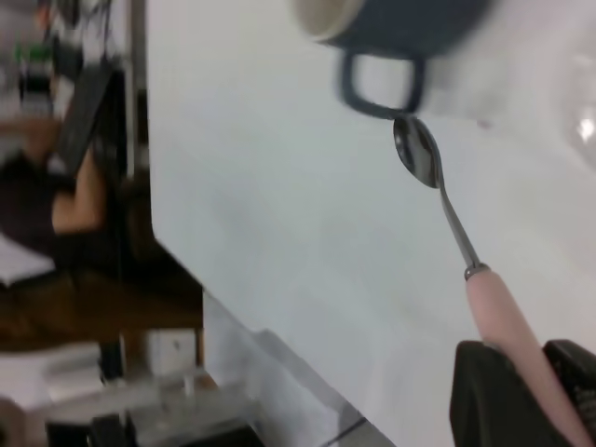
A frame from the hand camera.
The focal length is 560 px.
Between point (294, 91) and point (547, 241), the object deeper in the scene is point (294, 91).
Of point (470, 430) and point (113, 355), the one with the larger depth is point (113, 355).
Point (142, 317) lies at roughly 208.5 centimeters from the camera.
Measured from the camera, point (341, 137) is 44.5 centimeters away.
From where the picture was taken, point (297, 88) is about 49.6 centimeters away.
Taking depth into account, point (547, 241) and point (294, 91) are 27.6 centimeters apart.
